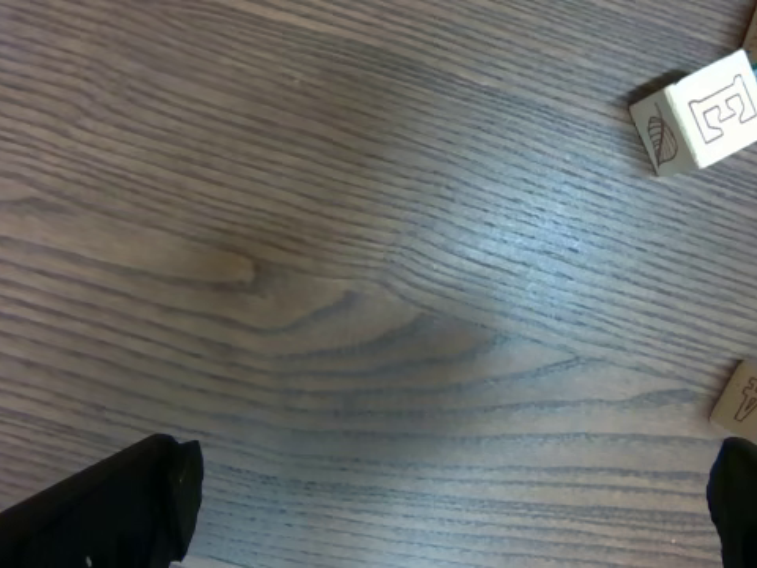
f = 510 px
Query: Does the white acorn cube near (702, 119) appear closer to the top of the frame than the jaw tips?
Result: yes
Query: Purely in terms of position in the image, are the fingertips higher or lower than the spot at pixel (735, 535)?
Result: higher
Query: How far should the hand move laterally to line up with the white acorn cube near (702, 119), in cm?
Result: right: 9.1 centimeters
